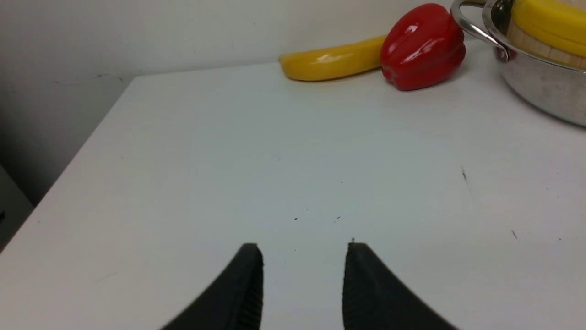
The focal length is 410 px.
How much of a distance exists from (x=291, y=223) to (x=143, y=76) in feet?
1.24

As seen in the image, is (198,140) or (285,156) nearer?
(285,156)

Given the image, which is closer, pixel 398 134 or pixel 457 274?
pixel 457 274

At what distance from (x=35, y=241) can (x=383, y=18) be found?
45.7 cm

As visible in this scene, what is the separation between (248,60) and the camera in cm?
57.3

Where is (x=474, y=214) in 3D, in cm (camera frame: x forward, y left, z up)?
(31.0, -13.5, -3.3)

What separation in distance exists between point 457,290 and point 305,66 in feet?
1.05

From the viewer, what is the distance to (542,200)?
0.31 meters

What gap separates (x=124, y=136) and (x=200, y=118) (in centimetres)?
8.6

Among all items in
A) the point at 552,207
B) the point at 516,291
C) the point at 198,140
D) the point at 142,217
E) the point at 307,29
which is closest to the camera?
the point at 516,291

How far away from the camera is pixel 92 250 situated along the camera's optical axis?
335mm

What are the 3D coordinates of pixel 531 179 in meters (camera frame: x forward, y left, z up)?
(0.330, -0.188, -0.008)

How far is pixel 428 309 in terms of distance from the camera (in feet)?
0.27

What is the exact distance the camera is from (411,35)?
0.44 m

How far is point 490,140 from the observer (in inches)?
14.78

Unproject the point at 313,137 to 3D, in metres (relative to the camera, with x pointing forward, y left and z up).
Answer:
(0.418, -0.019, 0.033)

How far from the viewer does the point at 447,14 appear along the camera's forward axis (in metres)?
0.44

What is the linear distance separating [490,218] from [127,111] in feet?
1.39

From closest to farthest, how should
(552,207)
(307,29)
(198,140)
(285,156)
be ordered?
(552,207) → (285,156) → (198,140) → (307,29)

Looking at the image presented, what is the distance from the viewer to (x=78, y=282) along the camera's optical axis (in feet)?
1.02

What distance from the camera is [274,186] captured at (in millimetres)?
367

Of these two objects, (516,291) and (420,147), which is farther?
(420,147)

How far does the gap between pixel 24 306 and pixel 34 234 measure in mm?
79
